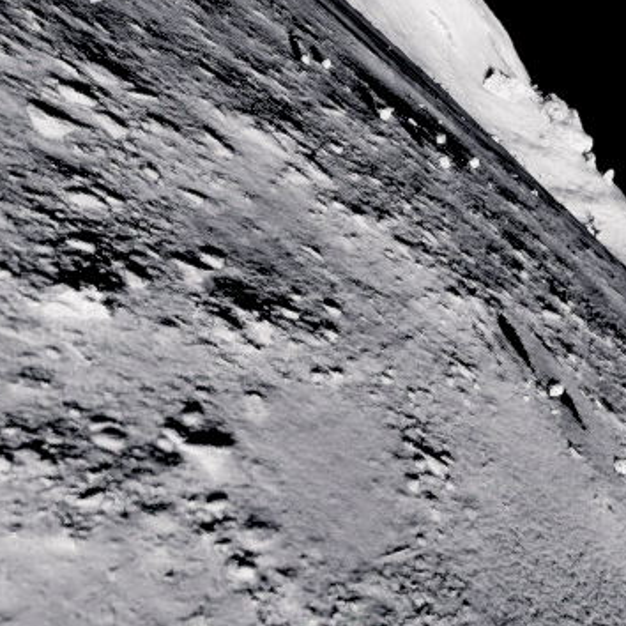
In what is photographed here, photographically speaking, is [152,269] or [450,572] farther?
[152,269]

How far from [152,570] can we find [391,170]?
1691 millimetres

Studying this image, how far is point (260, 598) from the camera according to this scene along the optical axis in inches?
27.0

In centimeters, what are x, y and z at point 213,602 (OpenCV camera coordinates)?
(-11, 34, 66)

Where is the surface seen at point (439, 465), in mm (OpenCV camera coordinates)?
(245, 296, 1043)

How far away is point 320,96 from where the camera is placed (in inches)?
84.2

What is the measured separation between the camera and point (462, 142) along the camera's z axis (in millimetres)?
3594

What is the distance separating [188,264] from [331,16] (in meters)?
2.97

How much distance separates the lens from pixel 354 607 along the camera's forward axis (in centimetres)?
74

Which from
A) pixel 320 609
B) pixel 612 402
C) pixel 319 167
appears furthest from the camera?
pixel 612 402

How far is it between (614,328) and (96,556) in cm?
282

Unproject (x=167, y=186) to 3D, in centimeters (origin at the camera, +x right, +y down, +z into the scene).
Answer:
(-27, -24, 119)

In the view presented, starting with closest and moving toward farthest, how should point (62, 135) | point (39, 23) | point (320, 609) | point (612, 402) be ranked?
1. point (320, 609)
2. point (62, 135)
3. point (39, 23)
4. point (612, 402)

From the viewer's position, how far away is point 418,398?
3.80 ft

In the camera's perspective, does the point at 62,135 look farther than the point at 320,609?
Yes

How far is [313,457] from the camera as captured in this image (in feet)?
2.93

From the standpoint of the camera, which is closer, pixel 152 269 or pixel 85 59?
pixel 152 269

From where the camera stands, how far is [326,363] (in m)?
1.08

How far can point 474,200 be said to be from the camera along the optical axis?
2648 mm

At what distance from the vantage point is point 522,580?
941 mm

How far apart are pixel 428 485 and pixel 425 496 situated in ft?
0.10

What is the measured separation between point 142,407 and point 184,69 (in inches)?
43.1

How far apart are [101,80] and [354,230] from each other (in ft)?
2.08
